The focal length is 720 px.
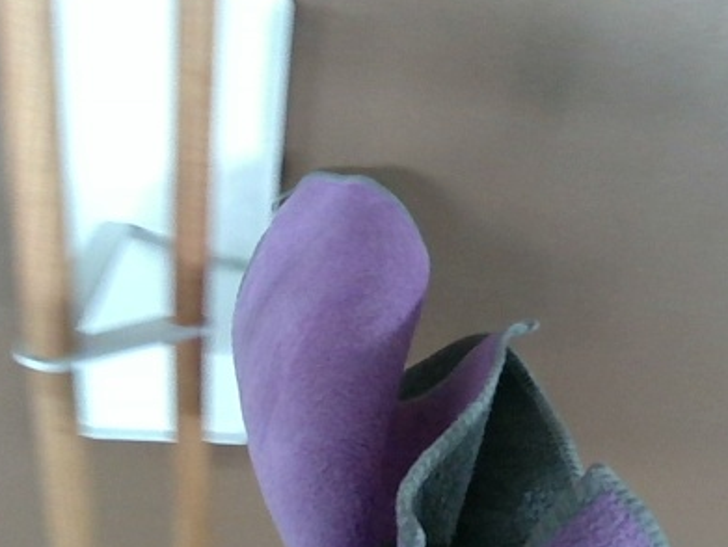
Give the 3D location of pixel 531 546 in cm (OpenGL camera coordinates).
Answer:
(3.5, -5.8, -14.6)

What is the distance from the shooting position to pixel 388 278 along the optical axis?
0.21m

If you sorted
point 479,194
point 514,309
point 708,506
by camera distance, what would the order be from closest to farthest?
point 479,194 < point 514,309 < point 708,506

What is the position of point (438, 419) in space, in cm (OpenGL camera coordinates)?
(1.7, -3.4, -16.4)

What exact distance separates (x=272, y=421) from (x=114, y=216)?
21.6 centimetres

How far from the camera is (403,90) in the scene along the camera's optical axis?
353 millimetres

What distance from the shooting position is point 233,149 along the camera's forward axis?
1.158ft

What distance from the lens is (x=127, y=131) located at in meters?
0.35

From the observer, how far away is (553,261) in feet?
1.28

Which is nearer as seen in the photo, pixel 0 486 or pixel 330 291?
pixel 330 291

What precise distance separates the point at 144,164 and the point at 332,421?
22.3 centimetres

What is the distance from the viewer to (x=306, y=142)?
14.14 inches

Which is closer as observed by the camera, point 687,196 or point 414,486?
point 414,486

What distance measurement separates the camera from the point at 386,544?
0.486 feet

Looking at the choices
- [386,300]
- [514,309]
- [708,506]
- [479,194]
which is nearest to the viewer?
[386,300]

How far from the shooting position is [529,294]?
0.40 meters

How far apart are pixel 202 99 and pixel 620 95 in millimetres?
214

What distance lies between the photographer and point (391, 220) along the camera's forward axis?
0.24 m

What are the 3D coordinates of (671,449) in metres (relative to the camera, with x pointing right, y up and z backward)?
(0.203, -0.116, -0.449)

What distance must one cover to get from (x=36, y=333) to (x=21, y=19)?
9.4 cm

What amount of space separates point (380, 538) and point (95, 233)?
10.30 inches

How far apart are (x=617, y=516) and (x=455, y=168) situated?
25.2cm

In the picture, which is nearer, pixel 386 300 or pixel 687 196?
pixel 386 300
